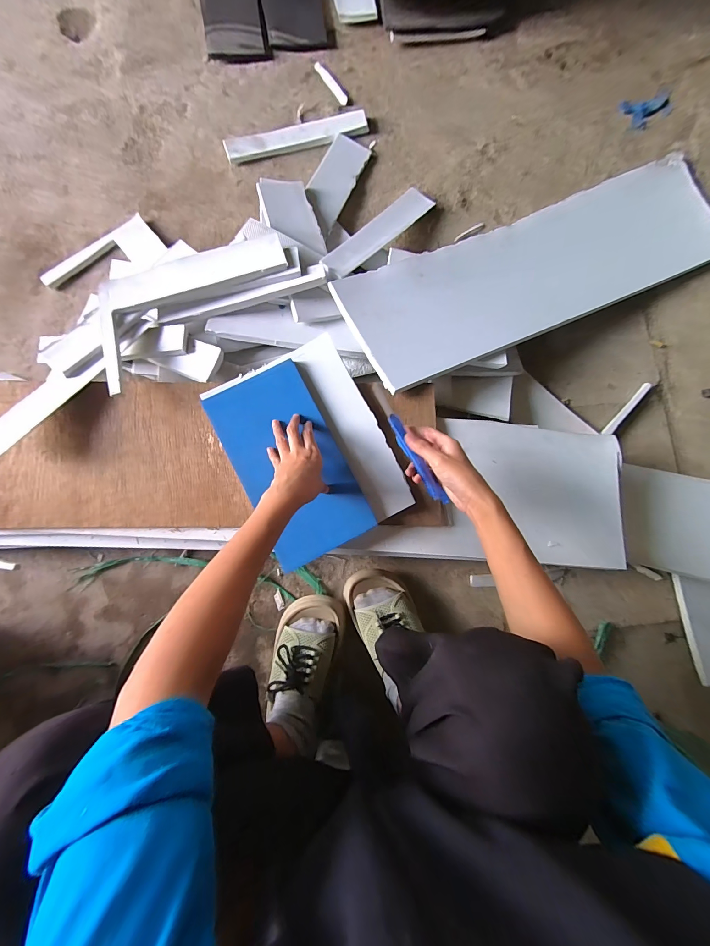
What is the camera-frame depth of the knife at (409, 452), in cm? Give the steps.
Opposite edges: (373, 385), (444, 504)
True size across the line of sight ≈ 17.9 cm
Size in the image = sqrt((444 - 373)^2 + (504 - 385)^2) = 139 px
Focal length ≈ 340 px
Depth = focal length * true size / size in the image = 340 * 17.9 / 139 = 43.8 cm
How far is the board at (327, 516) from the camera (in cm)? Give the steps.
Opposite edges: (244, 377), (330, 551)
True size across the line of sight ≈ 29.1 cm
Size in the image = sqrt((330 - 244)^2 + (551 - 377)^2) = 194 px
Depth = focal length * true size / size in the image = 340 * 29.1 / 194 = 51.0 cm
